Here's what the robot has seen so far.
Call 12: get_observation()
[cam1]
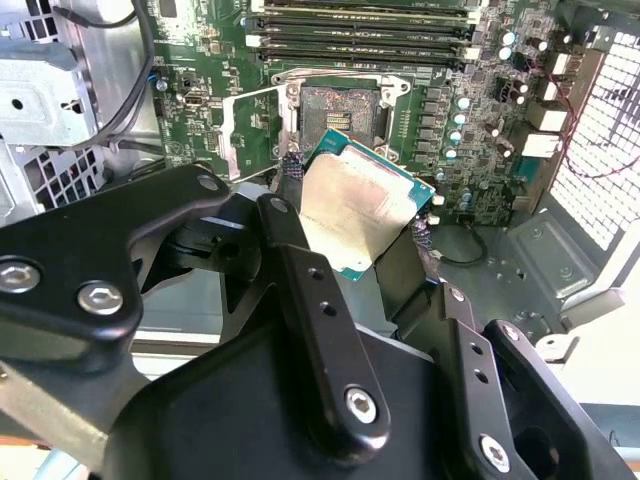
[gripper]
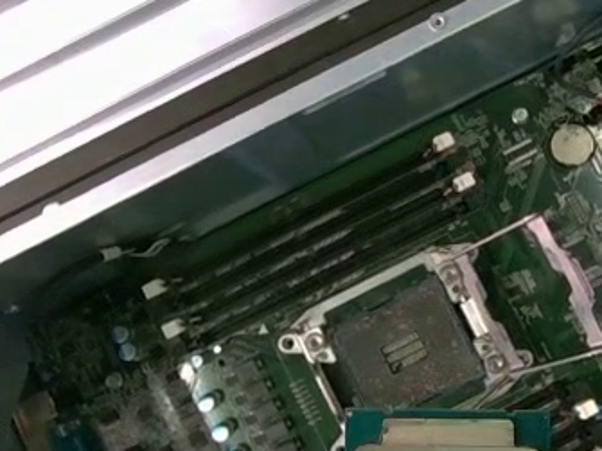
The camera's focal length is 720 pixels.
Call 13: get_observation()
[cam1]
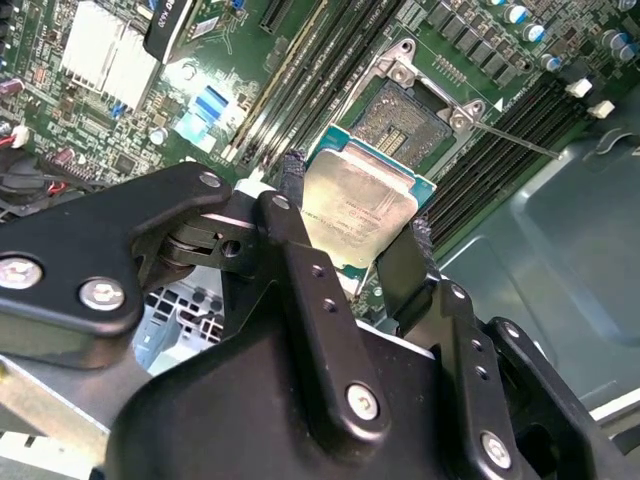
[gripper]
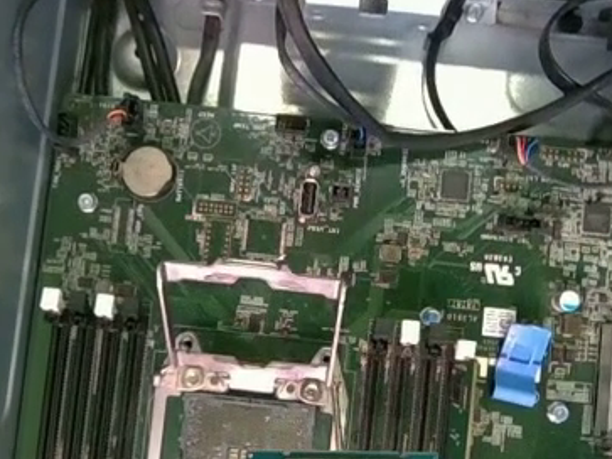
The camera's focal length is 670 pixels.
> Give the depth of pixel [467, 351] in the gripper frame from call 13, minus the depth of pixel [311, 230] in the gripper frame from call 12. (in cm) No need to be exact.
-10 cm.
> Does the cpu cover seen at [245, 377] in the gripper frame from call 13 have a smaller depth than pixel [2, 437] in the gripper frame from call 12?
Yes.
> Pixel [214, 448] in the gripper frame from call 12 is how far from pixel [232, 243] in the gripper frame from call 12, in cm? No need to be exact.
10 cm.
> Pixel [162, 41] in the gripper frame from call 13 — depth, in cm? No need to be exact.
29 cm.
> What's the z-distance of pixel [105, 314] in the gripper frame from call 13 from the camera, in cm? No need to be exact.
25 cm.
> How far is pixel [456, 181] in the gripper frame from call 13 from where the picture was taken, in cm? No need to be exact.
27 cm.
